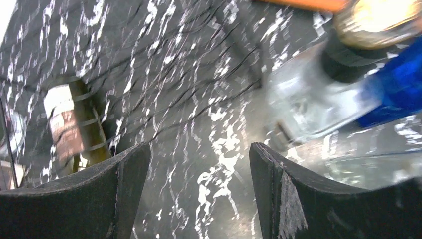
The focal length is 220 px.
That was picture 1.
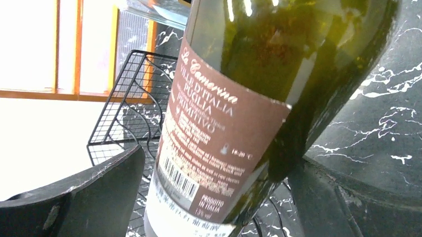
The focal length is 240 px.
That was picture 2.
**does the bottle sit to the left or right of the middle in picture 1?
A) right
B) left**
B

